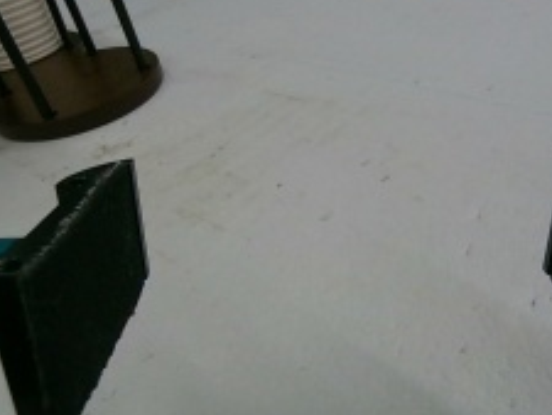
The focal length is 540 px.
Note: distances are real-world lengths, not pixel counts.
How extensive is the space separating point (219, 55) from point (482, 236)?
241 millimetres

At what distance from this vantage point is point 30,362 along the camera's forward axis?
68mm

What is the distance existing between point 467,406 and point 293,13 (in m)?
0.336

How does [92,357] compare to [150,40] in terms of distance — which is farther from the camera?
[150,40]

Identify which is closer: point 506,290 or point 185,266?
point 506,290

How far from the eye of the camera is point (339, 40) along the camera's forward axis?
1.120ft

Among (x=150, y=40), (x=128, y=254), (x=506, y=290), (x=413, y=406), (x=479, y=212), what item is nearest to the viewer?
(x=128, y=254)

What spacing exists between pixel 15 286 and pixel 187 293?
0.394 feet

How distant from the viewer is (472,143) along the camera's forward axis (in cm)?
22.3

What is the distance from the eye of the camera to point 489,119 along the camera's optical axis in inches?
9.26

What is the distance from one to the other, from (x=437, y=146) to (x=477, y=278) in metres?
0.079

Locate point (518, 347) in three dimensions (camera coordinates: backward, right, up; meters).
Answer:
(-0.142, 0.067, -0.039)

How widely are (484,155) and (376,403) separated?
0.398 feet

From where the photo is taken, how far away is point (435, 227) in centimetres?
18.7

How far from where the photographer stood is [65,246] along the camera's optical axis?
0.076m

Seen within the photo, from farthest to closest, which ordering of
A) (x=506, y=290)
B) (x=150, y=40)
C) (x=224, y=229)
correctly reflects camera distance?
1. (x=150, y=40)
2. (x=224, y=229)
3. (x=506, y=290)

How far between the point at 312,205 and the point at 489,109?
0.330 ft

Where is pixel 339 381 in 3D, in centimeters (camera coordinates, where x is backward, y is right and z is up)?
(-14.6, 1.8, -4.8)

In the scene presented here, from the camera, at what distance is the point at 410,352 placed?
0.148 metres

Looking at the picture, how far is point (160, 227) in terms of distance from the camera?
21.9 centimetres

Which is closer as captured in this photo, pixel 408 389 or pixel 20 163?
pixel 408 389

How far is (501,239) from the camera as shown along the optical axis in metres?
0.176

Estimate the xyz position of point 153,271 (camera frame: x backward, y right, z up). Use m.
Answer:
(-0.198, -0.045, -0.023)
